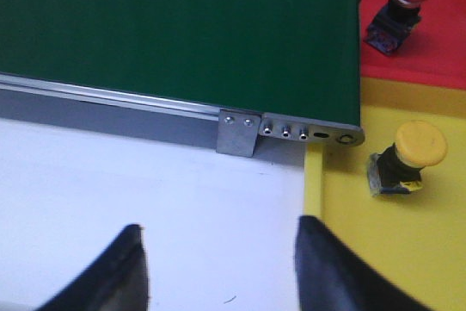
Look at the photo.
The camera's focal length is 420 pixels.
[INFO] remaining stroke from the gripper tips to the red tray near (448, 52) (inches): 14
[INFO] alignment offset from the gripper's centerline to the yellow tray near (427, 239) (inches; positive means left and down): -7, 5
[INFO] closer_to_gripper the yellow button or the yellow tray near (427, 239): yellow button
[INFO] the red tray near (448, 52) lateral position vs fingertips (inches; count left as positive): -9
